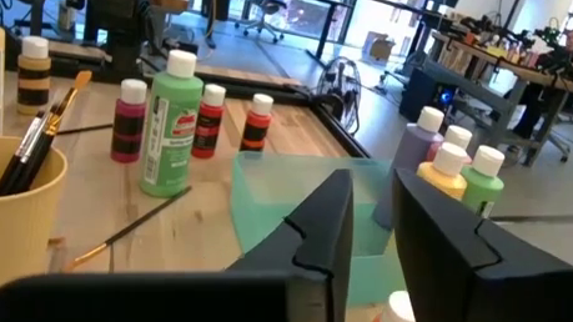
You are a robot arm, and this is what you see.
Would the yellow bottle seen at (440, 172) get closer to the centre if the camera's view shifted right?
yes
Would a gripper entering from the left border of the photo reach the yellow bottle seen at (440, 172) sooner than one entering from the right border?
no
